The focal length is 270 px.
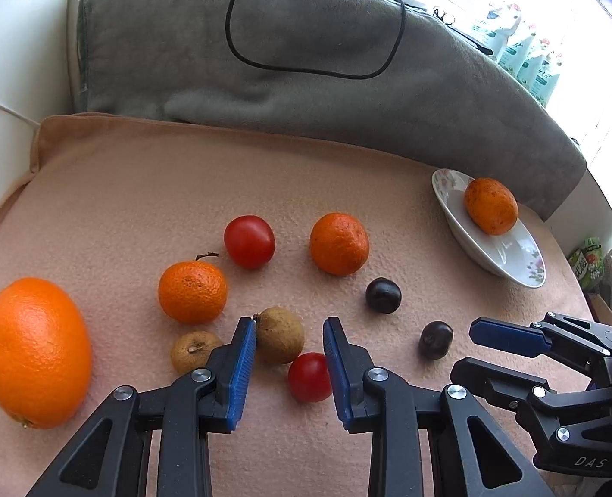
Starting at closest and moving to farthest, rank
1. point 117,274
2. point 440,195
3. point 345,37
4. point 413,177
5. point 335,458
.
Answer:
1. point 335,458
2. point 117,274
3. point 345,37
4. point 440,195
5. point 413,177

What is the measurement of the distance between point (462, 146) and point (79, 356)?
39.6 centimetres

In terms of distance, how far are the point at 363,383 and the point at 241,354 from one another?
0.04m

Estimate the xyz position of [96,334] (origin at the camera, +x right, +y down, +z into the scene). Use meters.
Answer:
(-0.114, 0.046, 0.105)

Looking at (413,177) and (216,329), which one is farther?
(413,177)

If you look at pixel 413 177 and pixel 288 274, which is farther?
pixel 413 177

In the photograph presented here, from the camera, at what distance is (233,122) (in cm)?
23.8

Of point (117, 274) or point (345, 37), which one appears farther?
point (345, 37)

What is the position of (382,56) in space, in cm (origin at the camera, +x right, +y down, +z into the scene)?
(7.6, -18.6, 19.9)

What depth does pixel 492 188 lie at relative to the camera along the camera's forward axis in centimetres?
23.1

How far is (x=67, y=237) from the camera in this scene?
133mm

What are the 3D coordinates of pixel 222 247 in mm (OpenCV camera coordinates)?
(-55, -1, 167)

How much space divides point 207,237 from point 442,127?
268mm

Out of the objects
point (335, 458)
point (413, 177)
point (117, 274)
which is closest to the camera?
point (335, 458)

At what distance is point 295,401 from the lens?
4.55 inches

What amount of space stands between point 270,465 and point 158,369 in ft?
0.24

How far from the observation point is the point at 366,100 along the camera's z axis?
225mm

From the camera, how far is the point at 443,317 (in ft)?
0.57

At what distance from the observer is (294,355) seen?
4.81 inches

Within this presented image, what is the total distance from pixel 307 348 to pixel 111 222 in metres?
0.16

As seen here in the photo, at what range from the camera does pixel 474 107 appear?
0.748 ft

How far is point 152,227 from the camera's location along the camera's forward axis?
16.1cm

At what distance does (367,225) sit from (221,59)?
0.21 m
